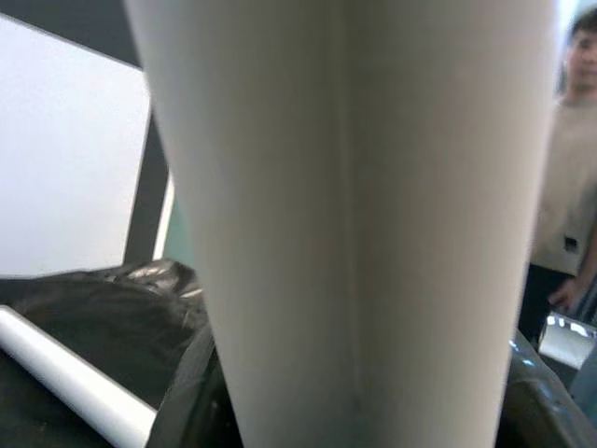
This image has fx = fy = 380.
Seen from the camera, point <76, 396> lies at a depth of 29 centimetres.
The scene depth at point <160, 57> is 5 centimetres.
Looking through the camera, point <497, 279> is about 5 centimetres away.
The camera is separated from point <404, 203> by 4 centimetres.
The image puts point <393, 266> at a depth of 5 centimetres.
